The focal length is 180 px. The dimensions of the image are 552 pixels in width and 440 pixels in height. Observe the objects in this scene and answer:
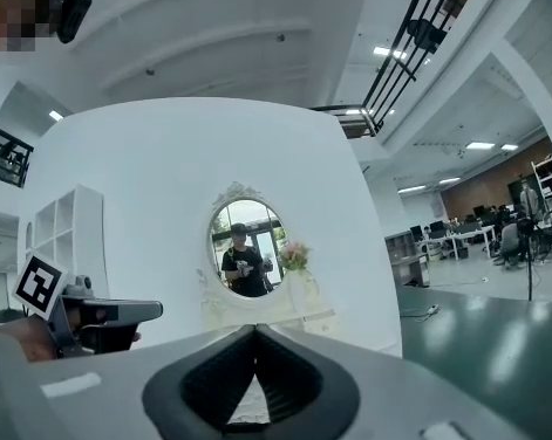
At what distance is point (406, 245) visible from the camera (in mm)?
3995

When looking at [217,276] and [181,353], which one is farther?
[217,276]

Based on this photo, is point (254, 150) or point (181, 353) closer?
point (181, 353)

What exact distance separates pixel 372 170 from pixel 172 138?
3603 mm

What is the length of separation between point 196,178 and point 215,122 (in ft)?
1.541

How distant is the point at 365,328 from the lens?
88.7cm

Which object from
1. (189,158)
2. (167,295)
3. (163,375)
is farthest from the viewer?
(189,158)

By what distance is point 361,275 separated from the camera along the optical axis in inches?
37.97

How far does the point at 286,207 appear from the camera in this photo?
40.24 inches

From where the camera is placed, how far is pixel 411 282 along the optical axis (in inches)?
139.02

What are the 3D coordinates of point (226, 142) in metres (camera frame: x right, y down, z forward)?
(-0.318, -0.526, 1.112)

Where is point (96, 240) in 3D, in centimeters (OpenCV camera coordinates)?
(-127.2, 11.8, 89.0)

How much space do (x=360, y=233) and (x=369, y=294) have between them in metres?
0.366

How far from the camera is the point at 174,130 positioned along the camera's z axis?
113.4 centimetres

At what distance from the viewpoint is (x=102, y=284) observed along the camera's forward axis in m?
0.825

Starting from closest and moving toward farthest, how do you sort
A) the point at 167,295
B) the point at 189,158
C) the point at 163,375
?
1. the point at 163,375
2. the point at 167,295
3. the point at 189,158

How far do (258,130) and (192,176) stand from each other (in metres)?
0.536

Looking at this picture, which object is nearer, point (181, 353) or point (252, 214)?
point (181, 353)

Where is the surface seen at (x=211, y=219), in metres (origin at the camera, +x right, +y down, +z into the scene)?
(-0.371, -0.007, 0.978)

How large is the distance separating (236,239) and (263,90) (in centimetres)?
456.8

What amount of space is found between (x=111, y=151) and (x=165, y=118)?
548mm

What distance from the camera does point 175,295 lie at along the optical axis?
0.858m

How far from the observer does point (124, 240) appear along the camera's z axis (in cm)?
91.4
